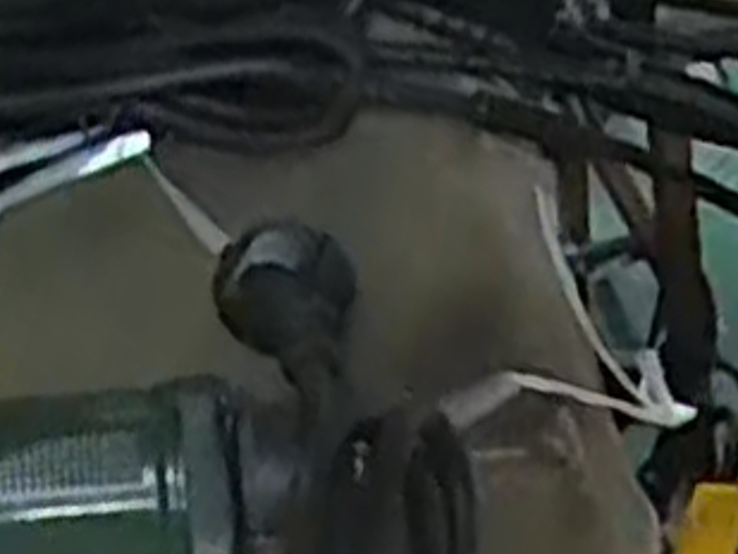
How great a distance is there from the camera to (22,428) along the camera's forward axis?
34.1 centimetres

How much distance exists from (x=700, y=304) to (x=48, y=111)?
38.84 inches

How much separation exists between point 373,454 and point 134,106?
0.18 metres

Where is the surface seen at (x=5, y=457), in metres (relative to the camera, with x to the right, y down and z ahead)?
(-0.074, 0.037, 0.333)

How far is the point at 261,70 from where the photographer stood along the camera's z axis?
1.570 ft

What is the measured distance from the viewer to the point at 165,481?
13.19 inches

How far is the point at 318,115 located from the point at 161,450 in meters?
0.17

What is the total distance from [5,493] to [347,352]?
82mm

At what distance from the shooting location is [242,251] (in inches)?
15.18

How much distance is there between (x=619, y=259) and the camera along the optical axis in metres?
1.34

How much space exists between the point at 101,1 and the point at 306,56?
0.06 meters

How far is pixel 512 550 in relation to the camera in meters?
0.35

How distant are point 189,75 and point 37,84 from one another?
0.04 metres

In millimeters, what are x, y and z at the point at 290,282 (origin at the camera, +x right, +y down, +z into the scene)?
(-18, 1, 377)

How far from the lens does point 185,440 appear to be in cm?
33.5

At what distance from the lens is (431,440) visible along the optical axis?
34.6 cm

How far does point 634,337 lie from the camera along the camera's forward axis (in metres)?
1.47

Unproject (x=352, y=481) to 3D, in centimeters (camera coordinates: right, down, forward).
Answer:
(-0.3, 4.0, 32.0)
